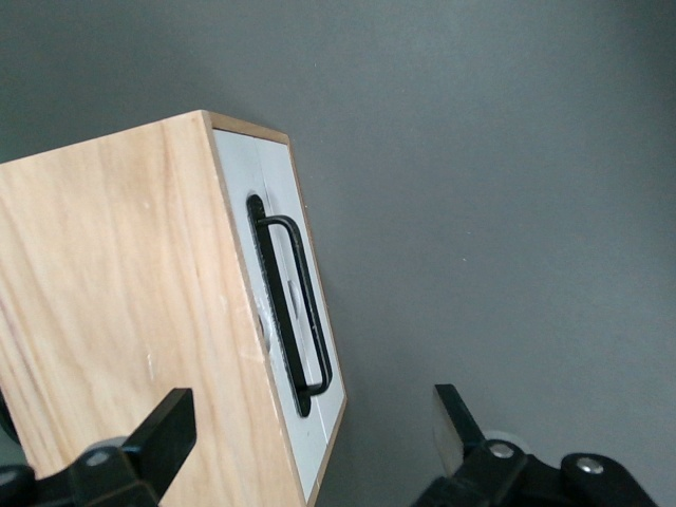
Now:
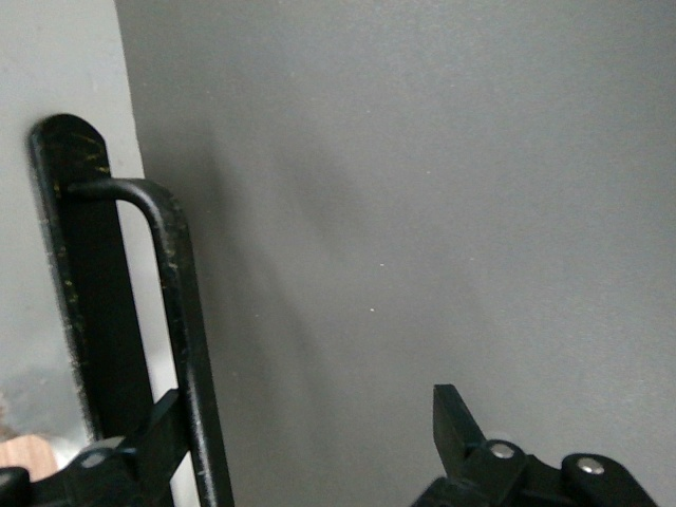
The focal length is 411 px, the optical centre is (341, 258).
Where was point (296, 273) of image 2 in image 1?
[417, 243]
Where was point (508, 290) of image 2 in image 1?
[544, 242]
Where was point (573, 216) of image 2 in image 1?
[577, 196]
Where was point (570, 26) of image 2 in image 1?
[567, 95]
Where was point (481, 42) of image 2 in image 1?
[519, 106]
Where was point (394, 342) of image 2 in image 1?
[478, 279]
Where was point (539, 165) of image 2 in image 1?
[556, 170]
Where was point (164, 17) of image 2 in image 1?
[332, 102]
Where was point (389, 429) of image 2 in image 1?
[478, 332]
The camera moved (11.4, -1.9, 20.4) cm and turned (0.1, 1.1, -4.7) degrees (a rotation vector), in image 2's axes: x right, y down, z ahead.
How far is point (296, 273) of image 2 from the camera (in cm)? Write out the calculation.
In image 1: (417, 243)
Lens distortion: small
With the camera's turn undone = (417, 243) rotated by (-0.1, -1.1, 4.7) degrees = (410, 250)
Disparity in x = 410 - 296 = 114 px
Pixels from centre = 410 - 341 = 69 px
Depth = (focal length · move right - pixels from centre · move ahead) / disparity = (411 · 11.4 - 69 · 20.4) / 114 = (4685.4 - 1407.6) / 114 = 3277.8 / 114 = 28.8 cm
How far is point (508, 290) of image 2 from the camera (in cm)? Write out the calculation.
In image 1: (544, 242)
Lens distortion: small
With the camera's turn undone = (544, 242) rotated by (-0.1, -1.1, 4.7) degrees = (535, 259)
Disparity in y = 259 - 290 = -31 px
Pixels from centre = 259 - 258 = 1 px
Depth = (focal length · move down - pixels from centre · move ahead) / disparity = (411 · (-1.9) - 1 · 20.4) / (-31) = (-780.9 - 20.4) / (-31) = -801.3 / (-31) = 25.8 cm
